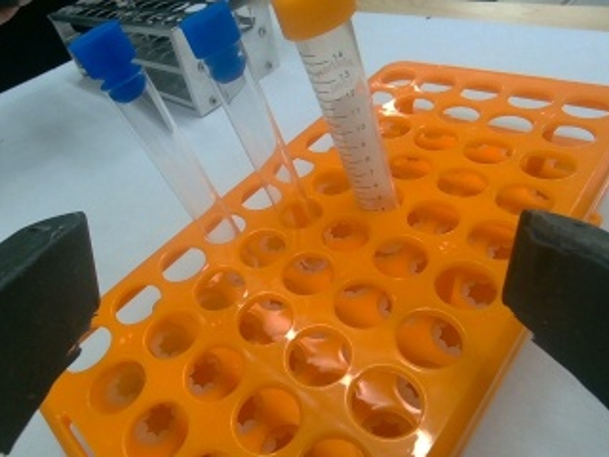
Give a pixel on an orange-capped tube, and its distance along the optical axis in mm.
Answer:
(343,105), 128 mm

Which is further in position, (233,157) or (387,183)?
(233,157)

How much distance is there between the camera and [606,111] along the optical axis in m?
0.192

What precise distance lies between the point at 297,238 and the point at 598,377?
100 mm

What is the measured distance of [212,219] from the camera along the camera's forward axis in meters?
0.163

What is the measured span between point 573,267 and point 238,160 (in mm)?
243

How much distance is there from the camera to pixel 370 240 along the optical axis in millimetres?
151

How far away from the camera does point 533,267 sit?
0.270ft

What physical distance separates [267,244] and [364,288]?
1.72 inches

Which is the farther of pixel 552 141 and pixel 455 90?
pixel 455 90

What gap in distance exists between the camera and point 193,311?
5.51 inches

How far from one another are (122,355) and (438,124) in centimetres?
16.3

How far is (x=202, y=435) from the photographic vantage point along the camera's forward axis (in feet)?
0.363

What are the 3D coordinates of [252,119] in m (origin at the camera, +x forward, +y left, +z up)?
(0.139, 0.018, 0.037)

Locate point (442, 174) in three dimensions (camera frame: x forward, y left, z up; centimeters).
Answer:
(17.1, -5.5, 2.2)

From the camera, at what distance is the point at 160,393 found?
0.121 metres

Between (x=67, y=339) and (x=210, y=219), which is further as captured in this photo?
(x=210, y=219)

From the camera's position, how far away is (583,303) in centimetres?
7.4
